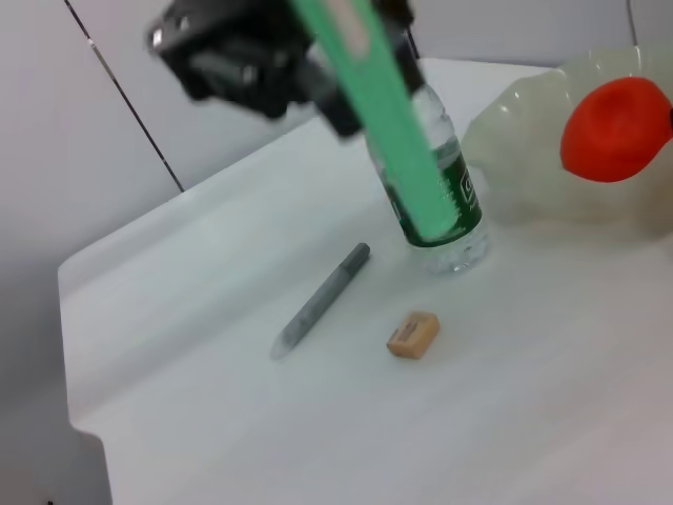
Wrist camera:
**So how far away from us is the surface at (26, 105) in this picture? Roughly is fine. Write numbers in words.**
seven hundred eighty-seven millimetres

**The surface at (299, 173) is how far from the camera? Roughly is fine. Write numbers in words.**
seven hundred sixty-six millimetres

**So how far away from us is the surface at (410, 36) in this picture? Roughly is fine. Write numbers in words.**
nine hundred forty-eight millimetres

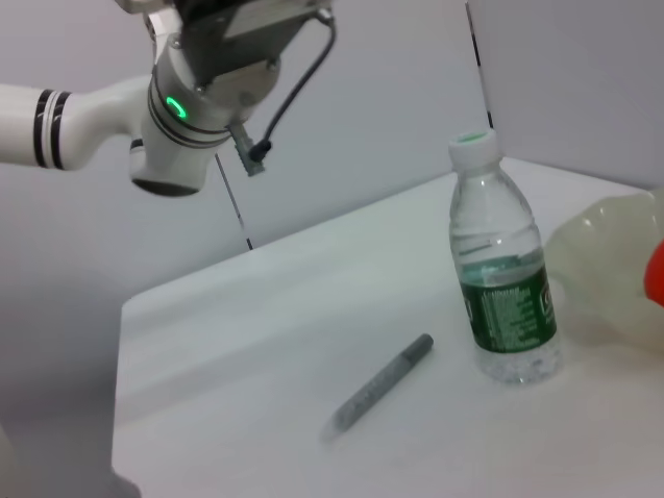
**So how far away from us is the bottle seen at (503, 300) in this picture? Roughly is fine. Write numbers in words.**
four hundred twenty-four millimetres

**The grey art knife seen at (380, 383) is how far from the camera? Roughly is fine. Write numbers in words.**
four hundred eighty-six millimetres

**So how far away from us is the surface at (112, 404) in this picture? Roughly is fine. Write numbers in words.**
nine hundred sixteen millimetres

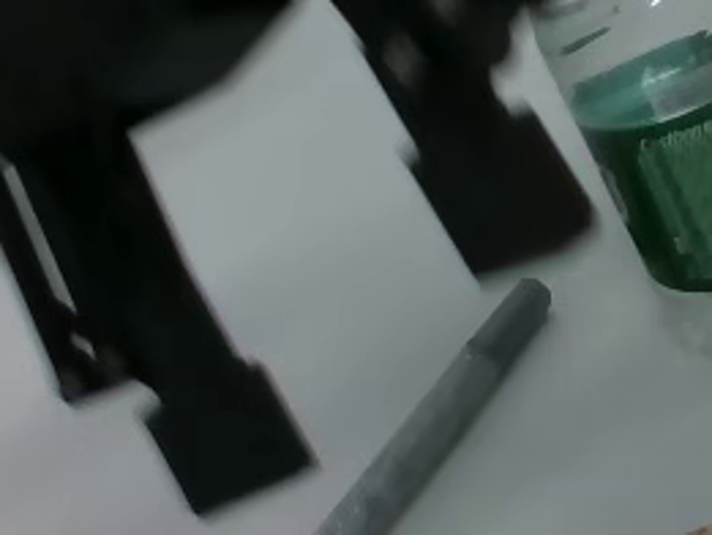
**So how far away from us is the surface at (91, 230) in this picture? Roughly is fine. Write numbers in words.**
three hundred eight millimetres

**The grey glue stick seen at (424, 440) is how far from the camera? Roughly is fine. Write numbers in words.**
four hundred seventy-seven millimetres

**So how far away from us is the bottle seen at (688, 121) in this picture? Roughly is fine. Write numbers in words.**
four hundred five millimetres

